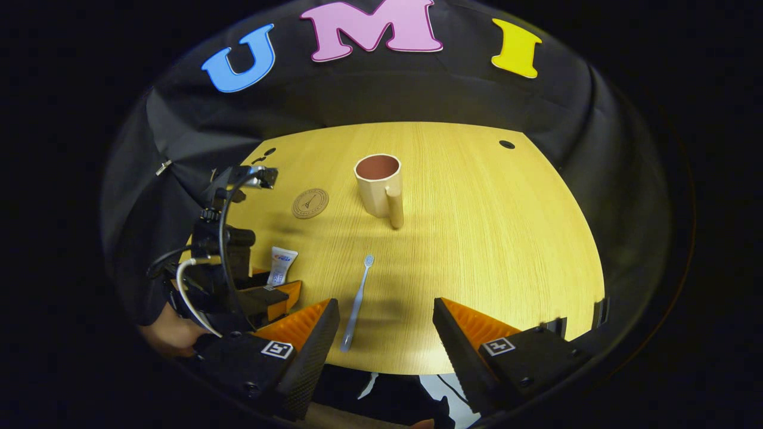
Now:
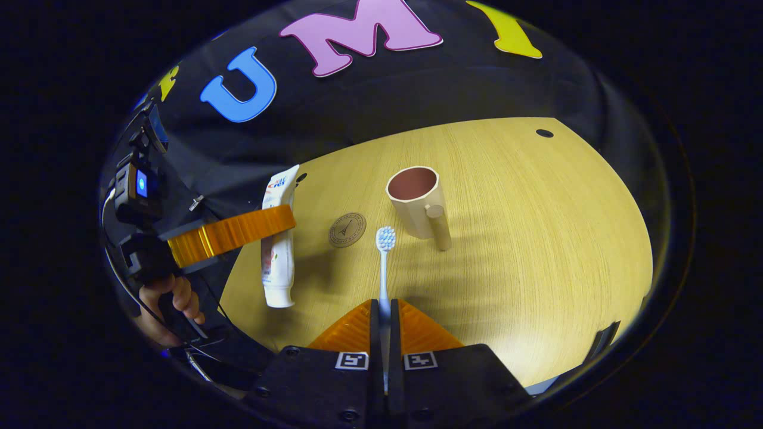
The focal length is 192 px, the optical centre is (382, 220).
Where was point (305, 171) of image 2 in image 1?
[274, 146]
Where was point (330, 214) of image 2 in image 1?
[295, 187]
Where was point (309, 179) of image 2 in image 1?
[278, 153]
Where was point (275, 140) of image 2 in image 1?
[254, 113]
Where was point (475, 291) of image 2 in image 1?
[420, 266]
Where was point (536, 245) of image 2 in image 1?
[477, 233]
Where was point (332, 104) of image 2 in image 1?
[318, 87]
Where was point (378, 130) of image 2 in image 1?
[353, 117]
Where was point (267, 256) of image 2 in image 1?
moved
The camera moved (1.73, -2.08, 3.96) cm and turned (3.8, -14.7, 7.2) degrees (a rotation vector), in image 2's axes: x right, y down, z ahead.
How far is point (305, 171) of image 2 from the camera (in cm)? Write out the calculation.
Same point in image 1: (274, 146)
Lens distortion: too large to triangulate
Depth by eye ~ 70.7 cm
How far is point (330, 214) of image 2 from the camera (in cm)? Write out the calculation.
Same point in image 1: (295, 187)
Lens distortion: too large to triangulate
Depth by eye ~ 44.7 cm
